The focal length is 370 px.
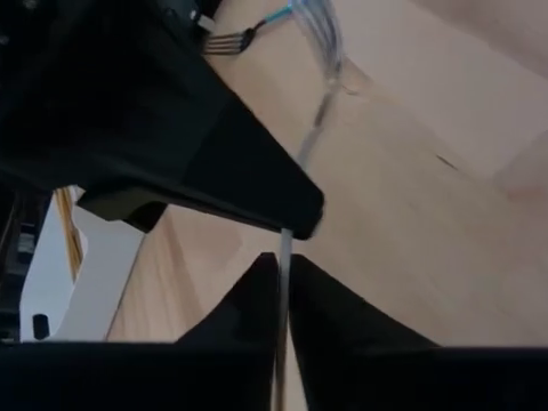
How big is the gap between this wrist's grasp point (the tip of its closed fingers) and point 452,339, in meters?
0.084

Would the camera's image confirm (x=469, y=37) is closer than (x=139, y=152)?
No

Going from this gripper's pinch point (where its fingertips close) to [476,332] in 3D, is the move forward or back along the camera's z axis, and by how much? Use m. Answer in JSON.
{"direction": "forward", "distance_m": 0.033}

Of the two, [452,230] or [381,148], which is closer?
[452,230]

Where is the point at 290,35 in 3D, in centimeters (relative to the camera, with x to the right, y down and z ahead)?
(1.2, -12.8, 28.1)

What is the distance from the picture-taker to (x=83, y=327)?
0.396m

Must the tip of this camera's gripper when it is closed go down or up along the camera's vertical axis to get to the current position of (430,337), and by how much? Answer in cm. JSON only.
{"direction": "down", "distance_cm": 3.4}

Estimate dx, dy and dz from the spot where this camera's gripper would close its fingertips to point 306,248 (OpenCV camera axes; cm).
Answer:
(1.5, 0.5, 11.0)

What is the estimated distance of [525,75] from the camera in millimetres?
152

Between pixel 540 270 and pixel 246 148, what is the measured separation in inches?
4.46

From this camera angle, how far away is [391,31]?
8.23 inches

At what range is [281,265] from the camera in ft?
0.313

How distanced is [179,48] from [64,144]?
0.127 ft

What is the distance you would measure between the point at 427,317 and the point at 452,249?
0.031m

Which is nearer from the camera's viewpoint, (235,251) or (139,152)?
(139,152)

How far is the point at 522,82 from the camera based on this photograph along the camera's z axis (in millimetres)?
152

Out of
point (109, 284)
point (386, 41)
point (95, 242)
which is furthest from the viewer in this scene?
point (109, 284)

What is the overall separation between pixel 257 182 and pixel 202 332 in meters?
0.046

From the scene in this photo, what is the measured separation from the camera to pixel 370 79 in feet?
0.697

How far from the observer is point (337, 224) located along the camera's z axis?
0.206 metres

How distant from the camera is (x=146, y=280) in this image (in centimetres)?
37.7

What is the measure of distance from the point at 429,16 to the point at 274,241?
15.2cm

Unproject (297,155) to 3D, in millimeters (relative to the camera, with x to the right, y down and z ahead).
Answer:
(15, -32, 244)

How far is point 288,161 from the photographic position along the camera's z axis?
0.099 meters

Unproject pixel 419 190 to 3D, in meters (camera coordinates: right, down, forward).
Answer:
(0.067, -0.007, 0.174)

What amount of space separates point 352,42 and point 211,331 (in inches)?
8.52

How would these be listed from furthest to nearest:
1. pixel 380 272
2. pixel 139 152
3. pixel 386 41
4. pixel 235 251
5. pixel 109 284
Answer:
pixel 109 284 → pixel 235 251 → pixel 386 41 → pixel 380 272 → pixel 139 152
